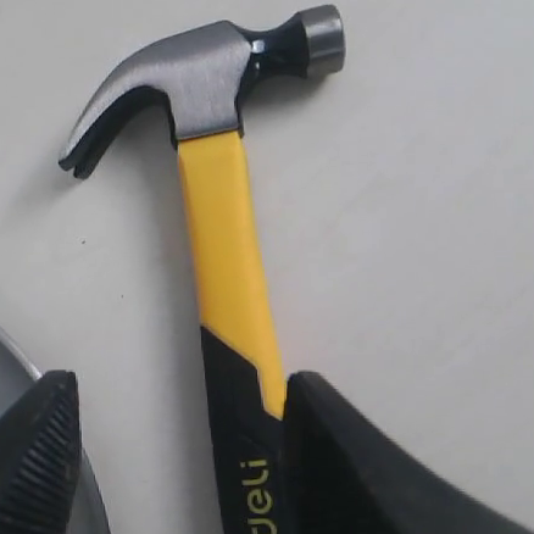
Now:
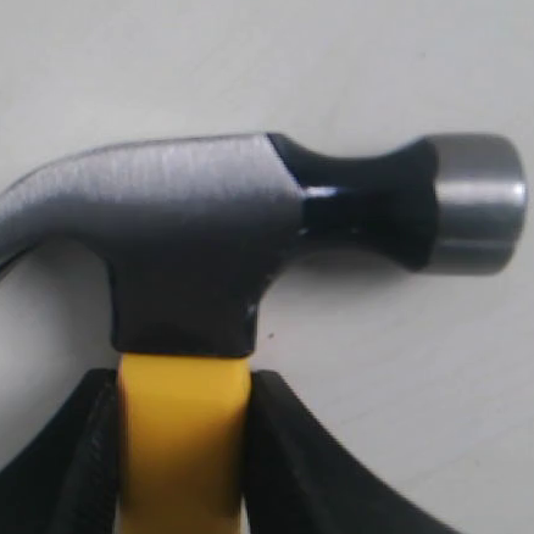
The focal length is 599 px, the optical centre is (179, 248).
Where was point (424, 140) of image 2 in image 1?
[297, 18]
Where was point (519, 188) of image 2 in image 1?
[339, 23]
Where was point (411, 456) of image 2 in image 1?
[339, 196]
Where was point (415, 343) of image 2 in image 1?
[326, 135]
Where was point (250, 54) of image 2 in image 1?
[218, 17]
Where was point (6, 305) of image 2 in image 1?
[111, 167]
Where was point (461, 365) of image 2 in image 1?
[352, 140]
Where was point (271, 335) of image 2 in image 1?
[254, 149]
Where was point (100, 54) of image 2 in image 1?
[147, 32]
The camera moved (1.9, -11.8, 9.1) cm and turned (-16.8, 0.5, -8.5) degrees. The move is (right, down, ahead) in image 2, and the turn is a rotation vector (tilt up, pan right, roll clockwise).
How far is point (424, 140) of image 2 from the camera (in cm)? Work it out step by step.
In image 1: (297, 18)
Lens distortion: small
Without the rotation = (297, 18) rotated by (16.8, -0.5, 8.5) degrees = (365, -190)
Shift in y = -190 − 140 = -330 px
Pixels from centre = -190 − 248 = -438 px
Depth = (focal length × move down − pixels from centre × move ahead) / shift = (599 × (-11.8) − (-438) × 9.1) / (-330) = (-7068.2 − (-3985.8)) / (-330) = -3082.4 / (-330) = 9.3 cm
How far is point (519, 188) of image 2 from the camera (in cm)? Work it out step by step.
In image 1: (339, 23)
Lens distortion: small
Without the rotation = (339, 23) rotated by (16.8, -0.5, 8.5) degrees = (411, -175)
Shift in y = -175 − 188 = -363 px
Pixels from centre = -175 − 248 = -423 px
Depth = (focal length × move down − pixels from centre × move ahead) / shift = (599 × (-11.8) − (-423) × 9.1) / (-363) = (-7068.2 − (-3849.3)) / (-363) = -3218.9 / (-363) = 8.9 cm
